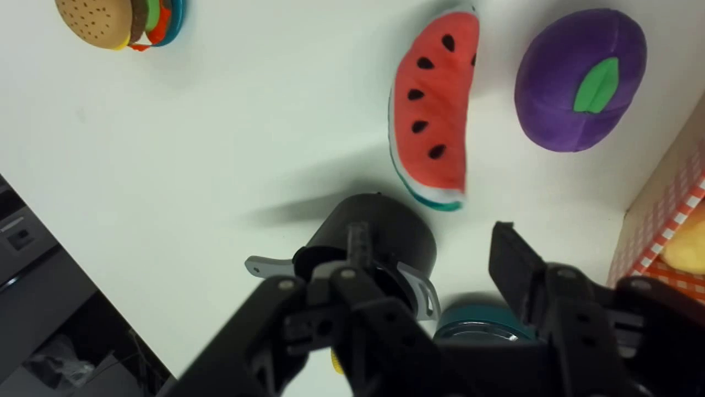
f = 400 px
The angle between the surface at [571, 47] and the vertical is 40 degrees.
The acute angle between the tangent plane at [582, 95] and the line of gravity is 85 degrees.
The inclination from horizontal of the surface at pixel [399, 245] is 90 degrees.
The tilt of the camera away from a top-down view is 41 degrees.
